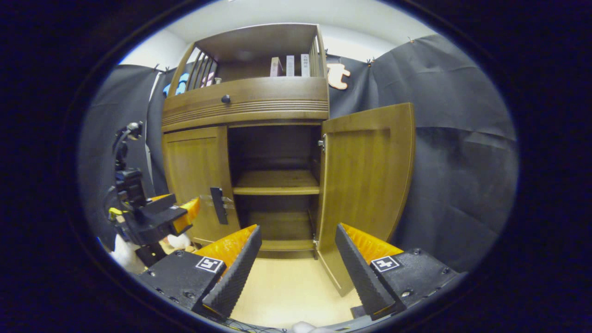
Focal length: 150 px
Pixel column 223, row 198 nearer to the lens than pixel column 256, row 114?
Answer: No.
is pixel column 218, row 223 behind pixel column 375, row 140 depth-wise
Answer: Yes.
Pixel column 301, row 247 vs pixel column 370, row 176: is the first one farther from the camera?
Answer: Yes.
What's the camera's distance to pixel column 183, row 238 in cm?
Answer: 46.5 centimeters.
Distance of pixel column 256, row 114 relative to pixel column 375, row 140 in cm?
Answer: 30.3 centimeters.
